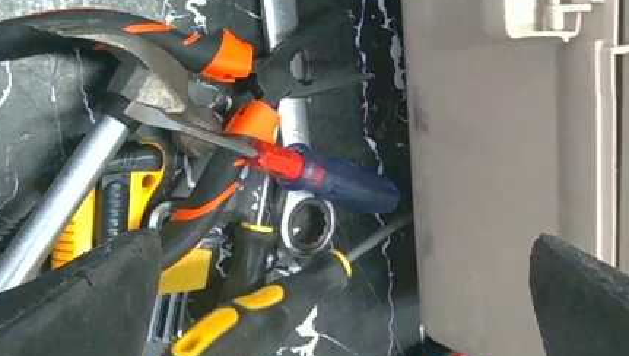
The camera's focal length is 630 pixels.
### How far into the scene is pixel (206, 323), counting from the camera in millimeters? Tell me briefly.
237 millimeters or so.

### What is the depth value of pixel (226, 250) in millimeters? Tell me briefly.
Depth: 287 millimeters.

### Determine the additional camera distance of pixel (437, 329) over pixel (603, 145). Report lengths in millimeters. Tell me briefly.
Approximately 97 millimeters.

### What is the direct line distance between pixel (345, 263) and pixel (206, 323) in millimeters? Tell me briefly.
Best guess: 75 millimeters.

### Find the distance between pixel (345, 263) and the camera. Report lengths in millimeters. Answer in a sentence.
It's 286 millimeters away.

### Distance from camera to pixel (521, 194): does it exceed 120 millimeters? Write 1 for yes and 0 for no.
1

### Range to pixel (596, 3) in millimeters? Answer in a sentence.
The camera is 216 millimeters from pixel (596, 3).

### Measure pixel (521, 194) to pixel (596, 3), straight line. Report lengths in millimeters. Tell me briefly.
Estimated: 83 millimeters.

